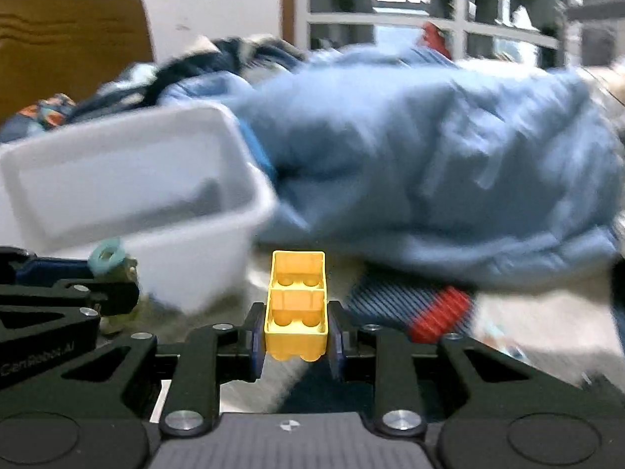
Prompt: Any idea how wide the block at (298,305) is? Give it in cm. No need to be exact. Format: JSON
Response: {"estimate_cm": 2}

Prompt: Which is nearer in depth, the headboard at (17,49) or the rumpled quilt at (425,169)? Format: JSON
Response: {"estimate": "rumpled quilt"}

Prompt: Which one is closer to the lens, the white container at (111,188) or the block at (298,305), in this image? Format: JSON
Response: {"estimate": "block"}

